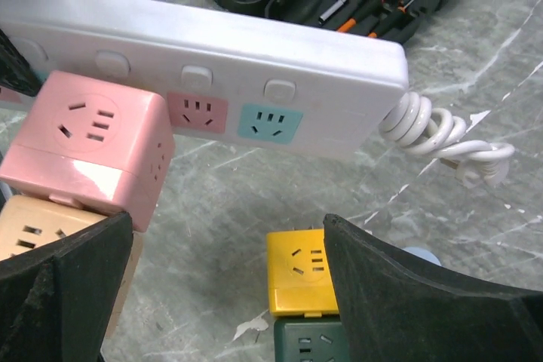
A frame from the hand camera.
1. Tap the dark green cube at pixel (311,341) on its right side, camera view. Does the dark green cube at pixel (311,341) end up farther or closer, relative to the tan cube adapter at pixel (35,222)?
Closer
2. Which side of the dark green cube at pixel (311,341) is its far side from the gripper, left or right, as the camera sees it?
Right
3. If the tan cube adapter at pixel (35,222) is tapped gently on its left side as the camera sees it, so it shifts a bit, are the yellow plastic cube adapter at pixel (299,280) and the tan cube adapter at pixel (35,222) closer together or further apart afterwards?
Closer together
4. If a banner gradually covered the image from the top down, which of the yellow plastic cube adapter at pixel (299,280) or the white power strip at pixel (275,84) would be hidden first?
The white power strip
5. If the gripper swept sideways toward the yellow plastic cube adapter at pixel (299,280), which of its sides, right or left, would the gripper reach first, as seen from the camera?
Left
